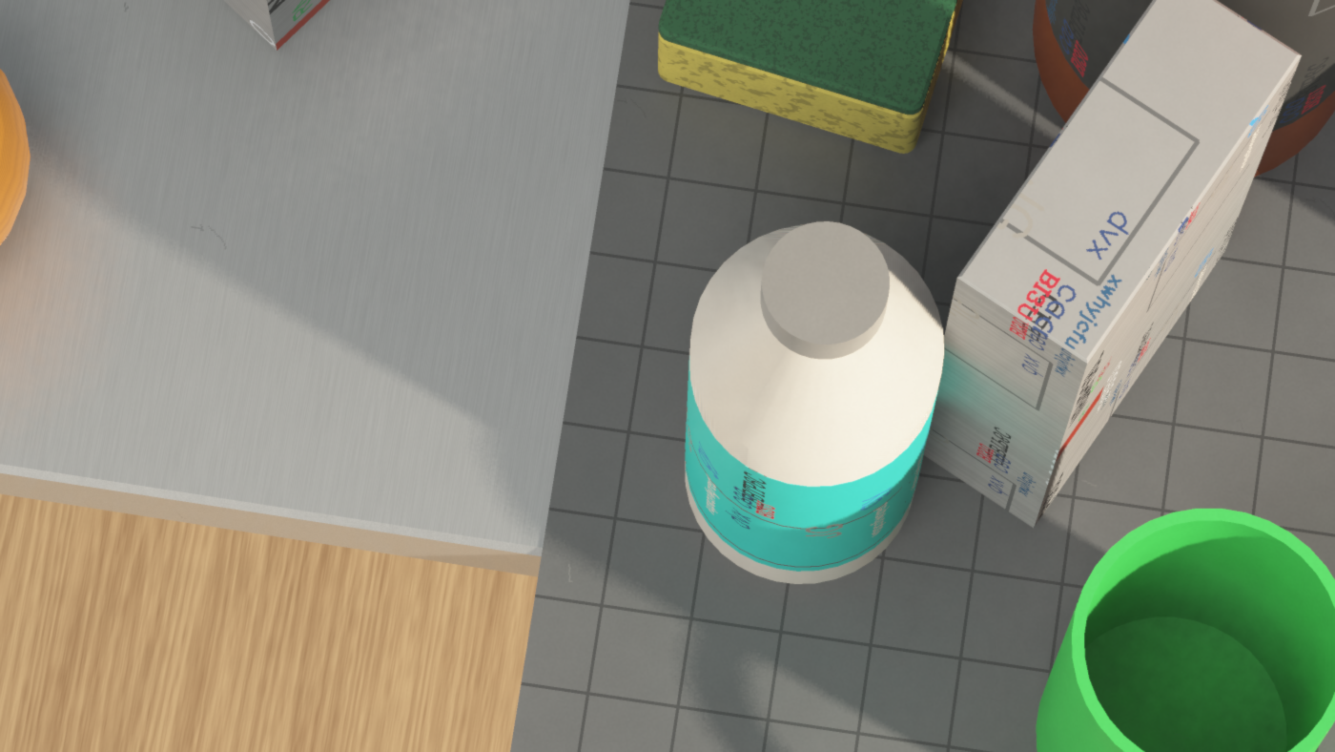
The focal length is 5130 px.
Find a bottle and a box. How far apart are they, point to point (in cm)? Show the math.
Bottle: at (810, 401), depth ~ 122.5 cm
Box: at (1103, 249), depth ~ 121.5 cm
Offset in the image plane ~ 7.8 cm
Depth offset = 122.5 - 121.5 = 1.0 cm
Distance = sqrt(offset in the image plane**2 + depth offset**2) = sqrt(7.8**2 + 1.0**2) = 7.9 cm
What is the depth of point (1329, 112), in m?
1.386
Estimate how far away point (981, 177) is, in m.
1.393
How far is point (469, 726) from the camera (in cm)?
212.0
